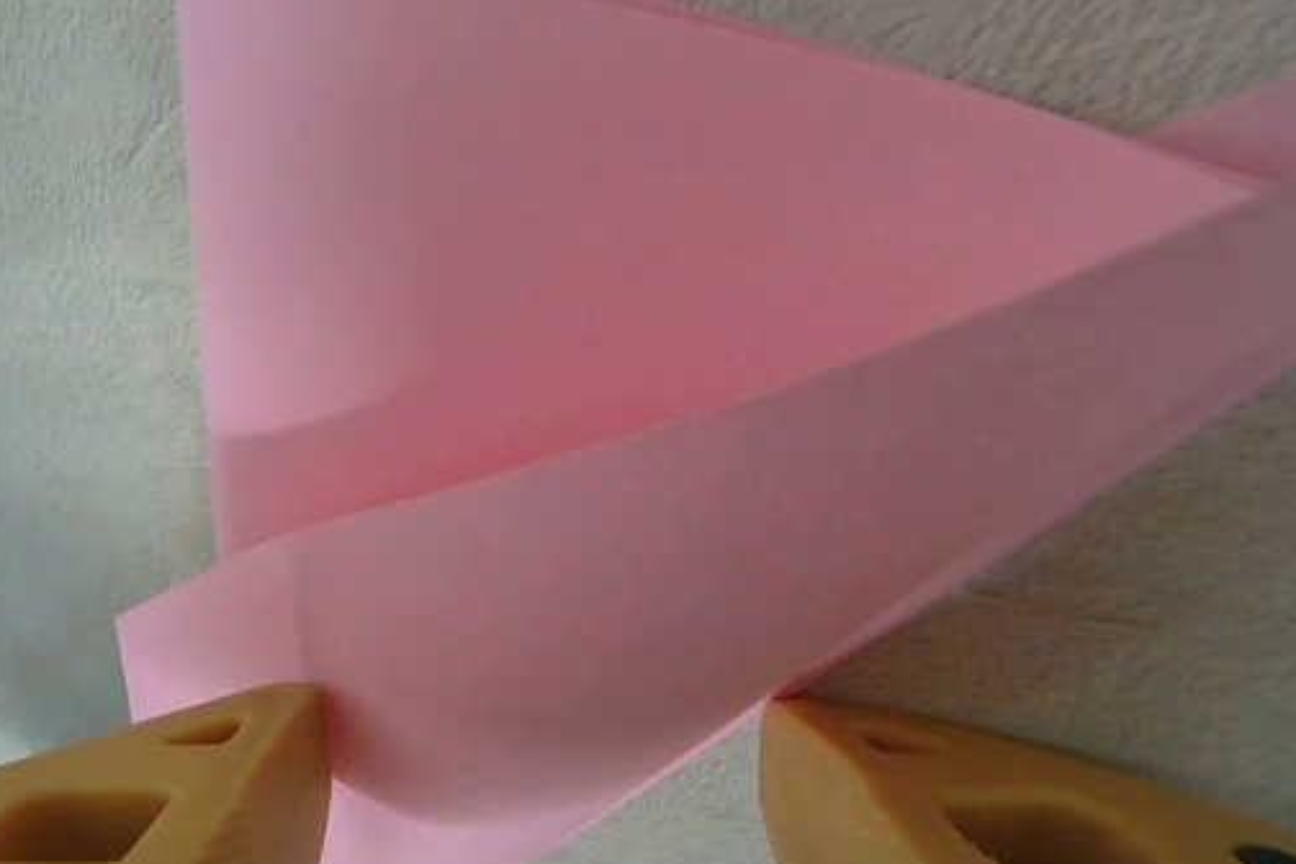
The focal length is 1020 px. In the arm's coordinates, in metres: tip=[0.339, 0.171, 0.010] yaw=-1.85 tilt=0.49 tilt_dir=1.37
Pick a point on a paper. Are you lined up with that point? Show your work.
Paper: at (639, 340)
Going straight down, the gripper lands at: (562, 726)
Error right in the picture ≈ 0.005 m
Error up in the picture ≈ 0.040 m
Picture right, in the arm's axes = (cos(yaw), sin(yaw)) = (cos(-1.85), sin(-1.85)) = (-0.276, -0.961)
Picture up, in the arm's axes = (-sin(yaw), cos(yaw)) = (0.961, -0.276)
Move = error right * picture right + error up * picture up = 0.005 * (-0.276, -0.961) + 0.040 * (0.961, -0.276) = (0.037, -0.016) m
Target = tip + move = (0.339, 0.171) + (0.037, -0.016) = (0.376, 0.155) m
Distance to move = sqrt(0.037^2 + (-0.016)^2) = 0.040 m
Lined up (within 0.02 m)? 0.040 >= 0.02, so no
